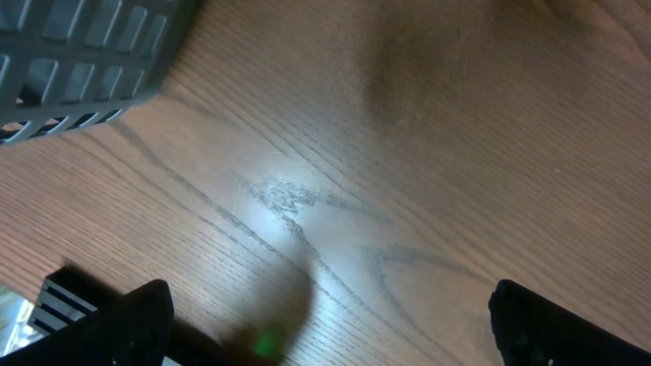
Operator: Calculate the distance from the spot at pixel column 205, row 105 to the spot at pixel column 444, row 150. In cm, please.
Robot: 18.6 cm
Operator: Estimate the camera's range to the spot at pixel column 87, row 149. In cm, please.
Robot: 27.4 cm
Operator: If I'm looking through this camera, how far away is the spot at pixel column 519, row 273, in cm?
Robot: 26.2 cm
Operator: How far is the spot at pixel column 1, row 181 from me, looking through this camera, in cm?
Robot: 28.9 cm
